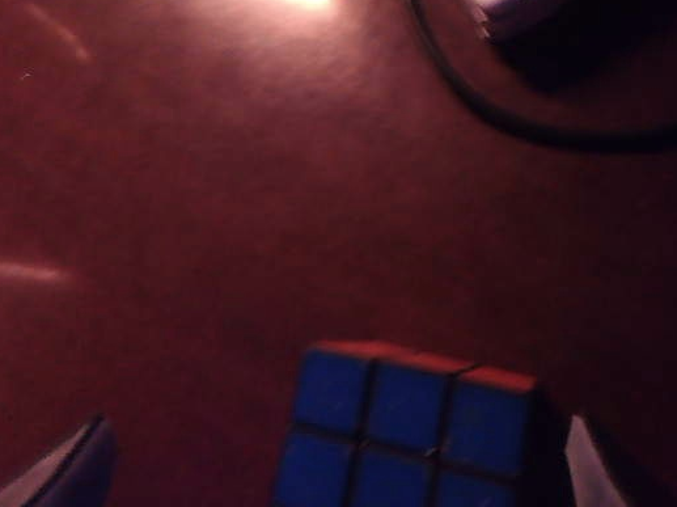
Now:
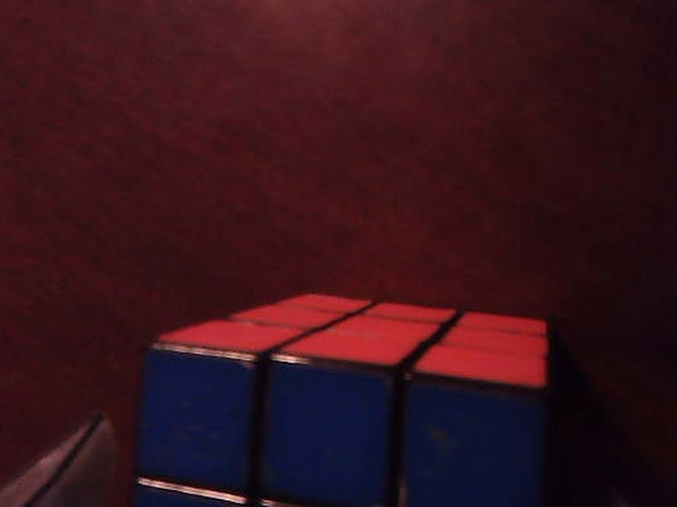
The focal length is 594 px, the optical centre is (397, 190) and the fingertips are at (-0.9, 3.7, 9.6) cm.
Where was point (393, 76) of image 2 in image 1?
[399, 203]
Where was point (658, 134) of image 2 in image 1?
[568, 245]
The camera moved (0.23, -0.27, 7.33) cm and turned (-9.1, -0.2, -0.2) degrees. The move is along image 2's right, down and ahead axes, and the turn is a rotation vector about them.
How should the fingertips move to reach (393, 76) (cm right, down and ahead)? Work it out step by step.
Match in image 1: (399, 203)
Lens distortion: small
Without the rotation = (399, 203) rotated by (9.1, 0.2, 0.2) degrees = (401, 108)
Disparity in y = 108 - 76 = 32 px
Pixels from centre = 108 - 190 = -82 px
Depth = (focal length * move down - pixels from centre * move ahead) / disparity = (594 * (-0.27) - (-82) * 7.33) / 32 = (-160.38 - (-601.06)) / 32 = 440.68 / 32 = 13.8 cm
Right of the camera = (x - centre x) * depth / focal length = (393 - 397) * 13.8 / 594 = -0.1 cm
Down from the camera = (y - centre y) * depth / focal length = (76 - 190) * 13.8 / 594 = -2.6 cm
From the fingertips = (right, down, depth) - fingertips = (-0.1, -2.6, 13.8) - (-0.9, 3.7, 9.6) = (0.8, -6.3, 4.2) cm
Between the fingers? no
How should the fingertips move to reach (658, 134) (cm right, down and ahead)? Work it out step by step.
Match in image 1: (568, 245)
Lens distortion: small
Without the rotation = (568, 245) rotated by (9.1, 0.2, 0.2) degrees = (570, 151)
Disparity in x = 570 - 658 = -88 px
Pixels from centre = 570 - 397 = 173 px
Depth = (focal length * move right - pixels from centre * move ahead) / disparity = (594 * 0.23 - 173 * 7.33) / (-88) = (136.62 - 1268.09) / (-88) = -1131.47 / (-88) = 12.9 cm
Right of the camera = (x - centre x) * depth / focal length = (658 - 397) * 12.9 / 594 = 5.7 cm
Down from the camera = (y - centre y) * depth / focal length = (134 - 190) * 12.9 / 594 = -1.2 cm
From the fingertips = (right, down, depth) - fingertips = (5.7, -1.2, 12.9) - (-0.9, 3.7, 9.6) = (6.6, -4.9, 3.3) cm
Between the fingers? no
